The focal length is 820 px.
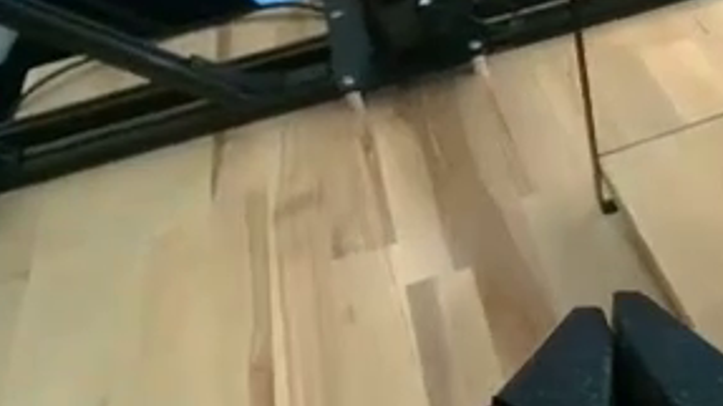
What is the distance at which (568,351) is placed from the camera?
0.268 ft

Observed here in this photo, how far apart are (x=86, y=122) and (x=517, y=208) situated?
1.309 feet

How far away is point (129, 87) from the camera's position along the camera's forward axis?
0.78m

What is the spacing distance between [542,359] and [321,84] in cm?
63.5

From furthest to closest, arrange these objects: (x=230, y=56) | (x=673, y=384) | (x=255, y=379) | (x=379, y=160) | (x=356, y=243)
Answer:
(x=230, y=56)
(x=379, y=160)
(x=356, y=243)
(x=255, y=379)
(x=673, y=384)

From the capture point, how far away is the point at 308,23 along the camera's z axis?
80.3 cm

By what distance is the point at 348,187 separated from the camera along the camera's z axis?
2.049 ft

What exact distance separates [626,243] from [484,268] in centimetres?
9.3

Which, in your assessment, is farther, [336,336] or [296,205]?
[296,205]

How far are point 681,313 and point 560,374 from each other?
37.4 cm

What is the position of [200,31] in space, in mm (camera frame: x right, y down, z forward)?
(-152, -168, 848)

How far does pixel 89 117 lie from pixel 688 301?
545mm

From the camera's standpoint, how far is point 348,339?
52.4 cm

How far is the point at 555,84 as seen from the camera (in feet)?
2.11

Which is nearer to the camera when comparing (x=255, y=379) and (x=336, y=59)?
(x=255, y=379)

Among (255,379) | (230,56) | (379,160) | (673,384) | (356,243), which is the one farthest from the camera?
(230,56)

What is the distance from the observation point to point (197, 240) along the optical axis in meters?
0.63

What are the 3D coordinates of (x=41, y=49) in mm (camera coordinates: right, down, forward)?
(-311, -154, 895)

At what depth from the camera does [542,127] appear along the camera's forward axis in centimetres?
61.1

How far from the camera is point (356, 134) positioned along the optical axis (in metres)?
0.67

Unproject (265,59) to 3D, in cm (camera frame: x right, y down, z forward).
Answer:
(-7.9, -12.6, 74.8)

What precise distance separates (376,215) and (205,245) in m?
0.13
